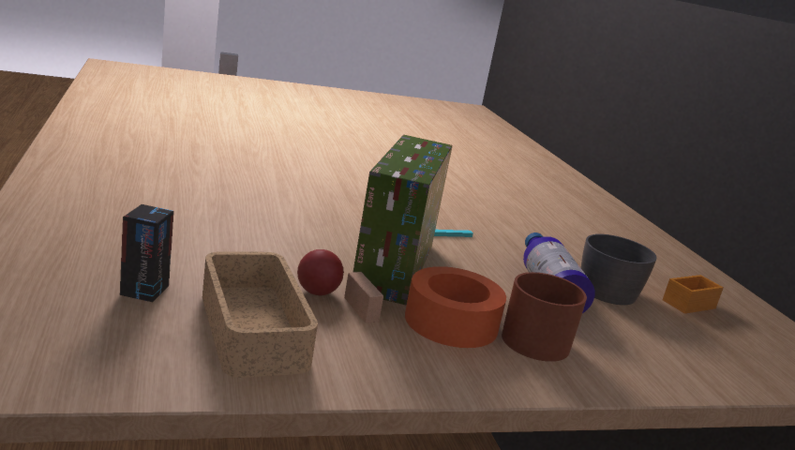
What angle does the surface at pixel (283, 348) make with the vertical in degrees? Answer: 0
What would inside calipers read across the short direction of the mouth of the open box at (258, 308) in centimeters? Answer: 7.8
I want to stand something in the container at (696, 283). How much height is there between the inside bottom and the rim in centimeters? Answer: 3.1
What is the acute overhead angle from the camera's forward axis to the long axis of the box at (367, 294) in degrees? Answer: 31
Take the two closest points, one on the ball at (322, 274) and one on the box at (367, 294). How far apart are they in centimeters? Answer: 0.5
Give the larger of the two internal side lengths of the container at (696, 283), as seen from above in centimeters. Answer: 6.2
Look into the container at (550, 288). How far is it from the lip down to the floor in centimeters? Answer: 6.5
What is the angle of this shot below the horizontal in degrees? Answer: 21
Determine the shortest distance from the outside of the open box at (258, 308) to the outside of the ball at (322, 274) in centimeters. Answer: 2.1
